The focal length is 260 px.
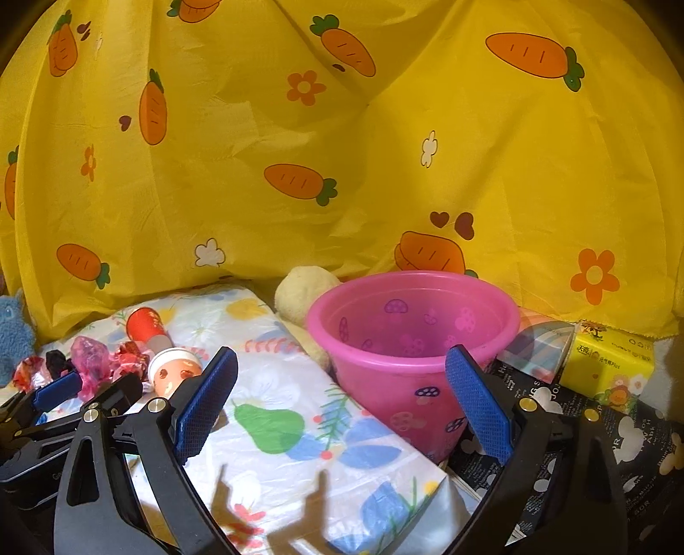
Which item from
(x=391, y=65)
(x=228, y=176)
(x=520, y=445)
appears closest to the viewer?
(x=520, y=445)

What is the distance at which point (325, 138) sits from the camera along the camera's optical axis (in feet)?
1.761

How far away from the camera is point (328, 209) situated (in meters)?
0.618

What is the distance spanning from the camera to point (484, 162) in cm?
34.9

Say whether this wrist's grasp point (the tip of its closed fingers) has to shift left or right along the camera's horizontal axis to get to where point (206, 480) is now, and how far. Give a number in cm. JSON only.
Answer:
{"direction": "left", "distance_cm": 12.1}

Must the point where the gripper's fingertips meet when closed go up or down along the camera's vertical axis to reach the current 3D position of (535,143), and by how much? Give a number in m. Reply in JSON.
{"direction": "up", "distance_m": 0.233}

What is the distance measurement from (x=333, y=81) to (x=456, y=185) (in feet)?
1.138

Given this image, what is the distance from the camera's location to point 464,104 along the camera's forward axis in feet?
1.088

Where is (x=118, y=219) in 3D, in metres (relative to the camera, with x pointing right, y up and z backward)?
(-0.438, 0.119, -0.376)

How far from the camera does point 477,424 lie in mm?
75

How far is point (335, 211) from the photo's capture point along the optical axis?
62.4cm

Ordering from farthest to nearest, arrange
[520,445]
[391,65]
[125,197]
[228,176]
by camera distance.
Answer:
1. [228,176]
2. [391,65]
3. [125,197]
4. [520,445]

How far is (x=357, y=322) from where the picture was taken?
0.386 m

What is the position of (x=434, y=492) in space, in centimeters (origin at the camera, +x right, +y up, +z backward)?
(7.7, -17.3, -15.1)

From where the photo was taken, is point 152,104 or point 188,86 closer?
point 152,104

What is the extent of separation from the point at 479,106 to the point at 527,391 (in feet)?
1.461

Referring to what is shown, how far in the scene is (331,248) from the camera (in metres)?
0.658

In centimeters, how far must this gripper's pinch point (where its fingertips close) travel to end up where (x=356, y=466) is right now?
13.5

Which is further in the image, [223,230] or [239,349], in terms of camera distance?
[223,230]

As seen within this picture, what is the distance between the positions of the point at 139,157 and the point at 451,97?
0.558m

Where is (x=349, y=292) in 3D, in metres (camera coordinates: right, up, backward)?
(0.014, -0.019, -0.373)

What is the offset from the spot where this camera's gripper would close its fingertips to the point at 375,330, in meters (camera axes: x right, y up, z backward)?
(0.055, -0.043, -0.278)

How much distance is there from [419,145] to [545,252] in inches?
11.87

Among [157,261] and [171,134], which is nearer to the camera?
[171,134]

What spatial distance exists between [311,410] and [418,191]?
0.416 meters

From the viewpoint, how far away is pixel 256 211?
0.552 metres
